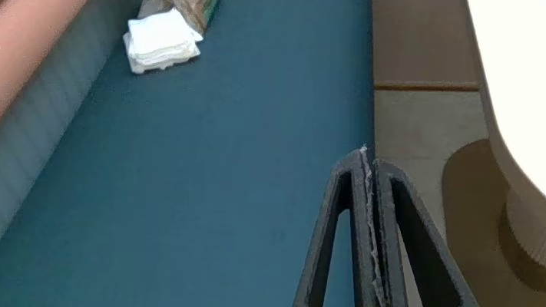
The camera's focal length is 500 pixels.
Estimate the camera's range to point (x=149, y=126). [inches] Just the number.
34.0
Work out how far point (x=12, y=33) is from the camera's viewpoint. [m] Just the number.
0.699
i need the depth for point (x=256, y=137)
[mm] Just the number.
815
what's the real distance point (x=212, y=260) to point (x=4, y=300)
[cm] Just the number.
26.3
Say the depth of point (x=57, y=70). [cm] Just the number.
86.9
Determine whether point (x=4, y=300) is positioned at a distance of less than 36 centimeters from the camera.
No
